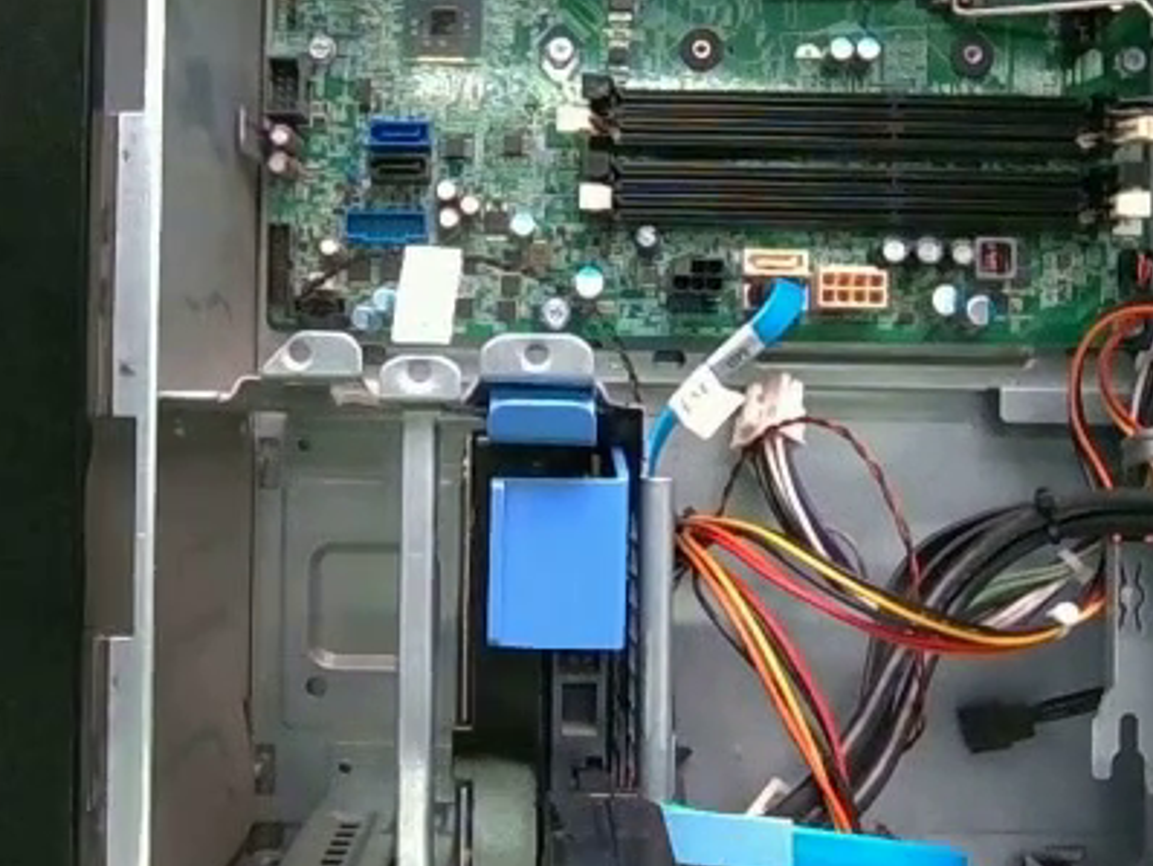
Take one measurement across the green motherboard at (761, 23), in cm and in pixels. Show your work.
Physical span ≈ 24.1 cm
Edges: (273, 23), (1148, 23)
Span in pixels = 1148 - 273 = 875 px
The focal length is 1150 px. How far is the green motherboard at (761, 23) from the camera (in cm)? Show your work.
Depth = focal length · physical span / span in pixels = 1150 · 24.1 / 875 = 31.7 cm
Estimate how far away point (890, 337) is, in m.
0.315
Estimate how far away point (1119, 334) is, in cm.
29.6
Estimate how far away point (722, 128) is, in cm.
30.9
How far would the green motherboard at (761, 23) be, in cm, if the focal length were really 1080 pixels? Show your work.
Depth = focal length · physical span / span in pixels = 1080 · 24.1 / 875 = 29.7 cm
